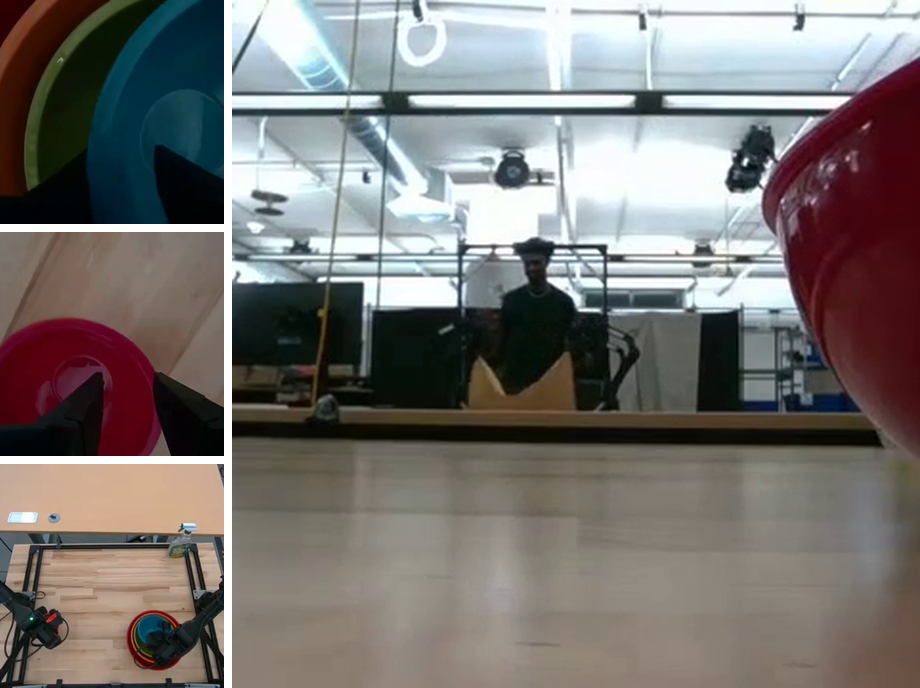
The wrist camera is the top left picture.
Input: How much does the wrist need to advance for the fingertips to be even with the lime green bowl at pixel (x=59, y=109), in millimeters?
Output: 15 mm
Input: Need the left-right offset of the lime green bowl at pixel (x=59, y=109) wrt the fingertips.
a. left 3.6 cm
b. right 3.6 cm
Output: a
